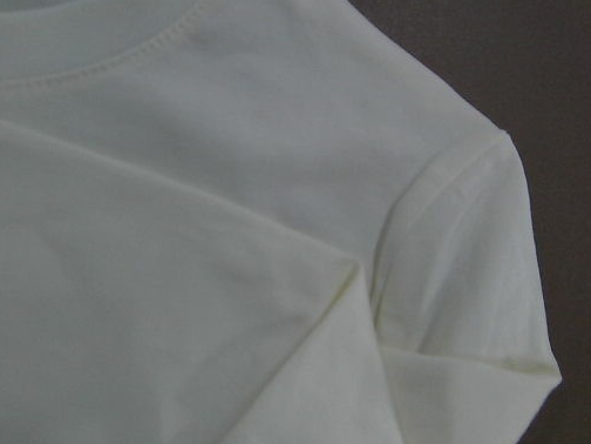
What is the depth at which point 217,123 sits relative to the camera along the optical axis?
0.179 m

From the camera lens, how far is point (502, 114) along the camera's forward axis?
20.8 cm

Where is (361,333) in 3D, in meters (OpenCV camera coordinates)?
(0.022, 0.037, 0.181)

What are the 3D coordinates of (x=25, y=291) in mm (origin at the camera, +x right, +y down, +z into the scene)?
(-79, 20, 160)

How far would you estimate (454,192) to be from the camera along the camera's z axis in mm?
200

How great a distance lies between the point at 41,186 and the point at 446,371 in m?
0.142

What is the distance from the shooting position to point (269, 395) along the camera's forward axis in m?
0.159

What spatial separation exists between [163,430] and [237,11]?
138mm

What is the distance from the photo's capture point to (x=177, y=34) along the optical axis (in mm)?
177

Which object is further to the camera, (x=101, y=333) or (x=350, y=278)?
(x=350, y=278)

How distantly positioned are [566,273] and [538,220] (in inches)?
0.92

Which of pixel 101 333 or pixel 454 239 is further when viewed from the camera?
pixel 454 239

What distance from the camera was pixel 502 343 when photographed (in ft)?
0.657

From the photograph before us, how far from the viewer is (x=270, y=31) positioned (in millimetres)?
186

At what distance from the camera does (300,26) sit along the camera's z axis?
189 millimetres

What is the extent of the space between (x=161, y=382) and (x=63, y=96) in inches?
3.66

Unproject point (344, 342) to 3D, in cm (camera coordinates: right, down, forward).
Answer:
(1.6, 3.9, 17.6)

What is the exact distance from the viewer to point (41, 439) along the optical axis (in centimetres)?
15.7

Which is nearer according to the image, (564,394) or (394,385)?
(394,385)

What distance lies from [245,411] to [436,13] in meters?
0.157

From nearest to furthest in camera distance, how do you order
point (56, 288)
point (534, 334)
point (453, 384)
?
point (56, 288) → point (453, 384) → point (534, 334)

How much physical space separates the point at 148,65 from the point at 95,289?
73 millimetres

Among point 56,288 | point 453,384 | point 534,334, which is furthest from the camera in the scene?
point 534,334
